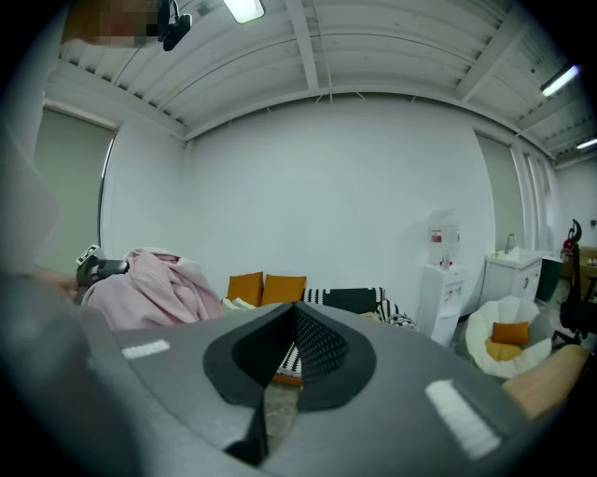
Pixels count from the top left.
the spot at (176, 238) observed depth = 1.92 m.
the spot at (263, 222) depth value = 1.66 m.
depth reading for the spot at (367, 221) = 1.40 m.
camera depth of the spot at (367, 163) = 1.38 m.
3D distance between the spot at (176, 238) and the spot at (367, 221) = 2.77 m.
